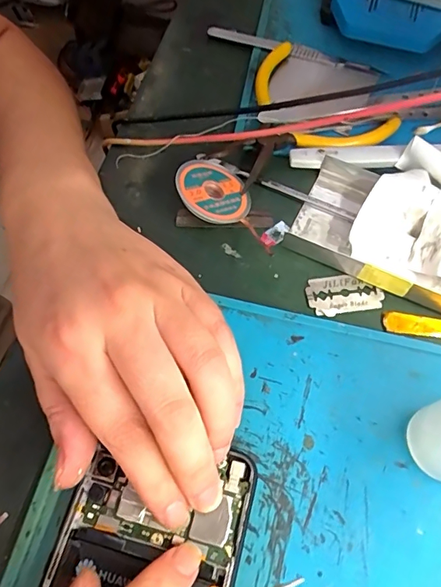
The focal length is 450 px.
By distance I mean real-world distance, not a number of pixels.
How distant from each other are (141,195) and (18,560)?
7.76 inches

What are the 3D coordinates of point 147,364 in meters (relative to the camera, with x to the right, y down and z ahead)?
(-0.027, 0.027, 0.170)

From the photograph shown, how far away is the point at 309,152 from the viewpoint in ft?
0.918

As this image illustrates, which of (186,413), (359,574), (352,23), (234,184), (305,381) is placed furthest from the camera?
(352,23)

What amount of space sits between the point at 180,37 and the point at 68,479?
0.305 meters

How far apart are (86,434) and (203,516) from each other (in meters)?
0.061

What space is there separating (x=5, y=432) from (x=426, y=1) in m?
0.381

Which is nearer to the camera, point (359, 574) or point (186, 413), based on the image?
point (186, 413)

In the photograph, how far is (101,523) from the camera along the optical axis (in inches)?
7.59

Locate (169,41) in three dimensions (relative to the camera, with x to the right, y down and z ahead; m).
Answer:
(-0.037, -0.182, 0.329)

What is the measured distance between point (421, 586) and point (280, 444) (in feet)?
0.263

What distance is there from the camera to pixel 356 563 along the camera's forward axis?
19.4 cm

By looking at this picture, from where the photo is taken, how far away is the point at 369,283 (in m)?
0.252

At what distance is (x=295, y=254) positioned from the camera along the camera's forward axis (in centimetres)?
26.2

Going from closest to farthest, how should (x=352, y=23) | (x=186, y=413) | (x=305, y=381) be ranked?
(x=186, y=413), (x=305, y=381), (x=352, y=23)

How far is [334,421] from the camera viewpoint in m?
0.220

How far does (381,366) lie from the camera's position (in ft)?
0.758

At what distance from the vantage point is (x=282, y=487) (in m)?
0.206

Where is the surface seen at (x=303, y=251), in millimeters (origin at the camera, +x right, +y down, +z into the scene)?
(47, -24, 257)

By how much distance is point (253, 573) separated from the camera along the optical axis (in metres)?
0.191

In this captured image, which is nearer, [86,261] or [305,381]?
[86,261]

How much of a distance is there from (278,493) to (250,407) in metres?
0.040
